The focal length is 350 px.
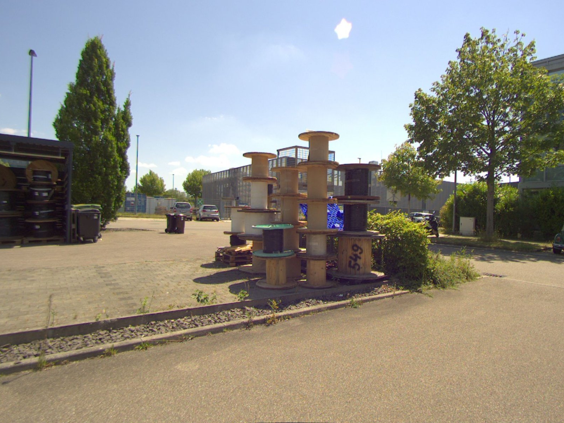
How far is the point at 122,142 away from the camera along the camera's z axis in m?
18.3

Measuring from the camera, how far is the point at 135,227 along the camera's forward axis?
1862 centimetres

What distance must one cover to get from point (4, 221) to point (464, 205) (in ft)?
74.9

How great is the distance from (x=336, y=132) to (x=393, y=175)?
22.8m

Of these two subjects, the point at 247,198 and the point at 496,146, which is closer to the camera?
the point at 247,198

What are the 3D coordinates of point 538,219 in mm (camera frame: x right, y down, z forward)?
(14320, 441, 18903)

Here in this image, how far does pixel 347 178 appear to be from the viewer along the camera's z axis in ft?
23.1

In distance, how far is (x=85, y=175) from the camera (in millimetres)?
16998

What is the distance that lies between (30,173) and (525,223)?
80.5 feet

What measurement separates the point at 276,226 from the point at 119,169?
575 inches

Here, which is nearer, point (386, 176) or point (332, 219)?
point (332, 219)

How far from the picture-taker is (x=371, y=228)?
314 inches

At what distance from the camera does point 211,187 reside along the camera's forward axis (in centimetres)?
7424

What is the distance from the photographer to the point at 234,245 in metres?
8.75

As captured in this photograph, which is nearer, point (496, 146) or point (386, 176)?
point (496, 146)

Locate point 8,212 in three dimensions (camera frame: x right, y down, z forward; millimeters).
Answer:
(-9437, 41, 12338)

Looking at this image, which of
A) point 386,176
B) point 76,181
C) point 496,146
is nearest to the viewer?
point 76,181

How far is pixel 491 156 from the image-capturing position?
15.0 meters

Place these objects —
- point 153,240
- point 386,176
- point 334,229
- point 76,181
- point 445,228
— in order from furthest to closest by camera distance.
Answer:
1. point 386,176
2. point 445,228
3. point 76,181
4. point 153,240
5. point 334,229

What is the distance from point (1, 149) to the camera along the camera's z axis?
14092 mm

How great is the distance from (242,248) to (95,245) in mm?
5760

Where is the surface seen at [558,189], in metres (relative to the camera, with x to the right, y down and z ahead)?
(14.87, -1.11, 18.17)

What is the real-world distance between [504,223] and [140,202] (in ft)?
127
